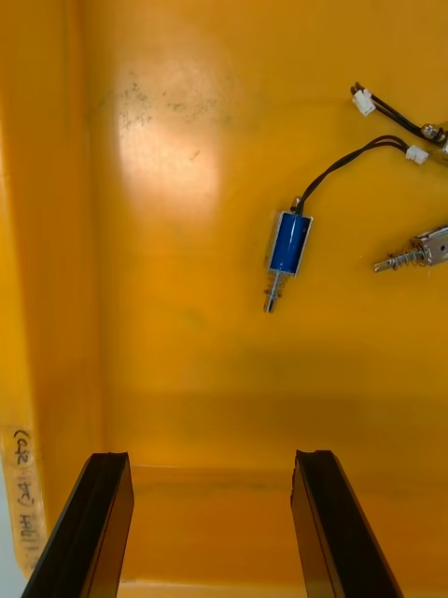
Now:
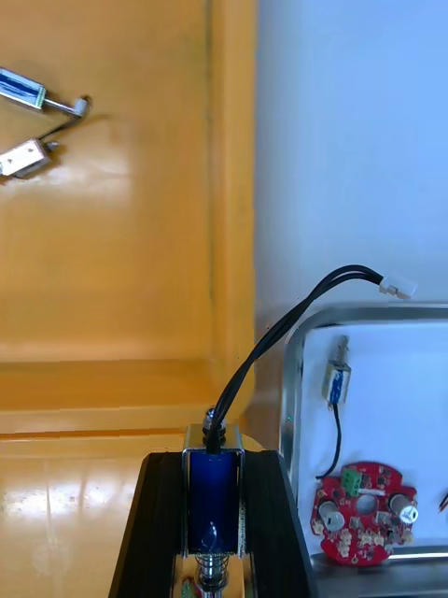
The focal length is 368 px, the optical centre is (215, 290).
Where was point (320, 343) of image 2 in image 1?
out of view
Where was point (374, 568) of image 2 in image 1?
out of view
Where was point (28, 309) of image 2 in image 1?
[384, 417]
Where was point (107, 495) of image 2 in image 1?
out of view
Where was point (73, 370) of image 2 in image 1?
[431, 492]
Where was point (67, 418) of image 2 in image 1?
out of view
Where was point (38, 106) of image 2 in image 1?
out of view
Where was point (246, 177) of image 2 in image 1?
out of view
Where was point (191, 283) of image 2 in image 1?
out of view
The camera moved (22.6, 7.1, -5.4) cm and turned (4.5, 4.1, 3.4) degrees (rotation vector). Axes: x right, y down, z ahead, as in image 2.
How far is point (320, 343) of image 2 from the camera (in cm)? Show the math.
Same point in image 1: out of view, so can't triangulate
Depth by eye ≈ 28.5 cm
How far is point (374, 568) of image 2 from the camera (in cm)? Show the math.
Same point in image 1: out of view, so can't triangulate
Depth by eye ≈ 31.3 cm
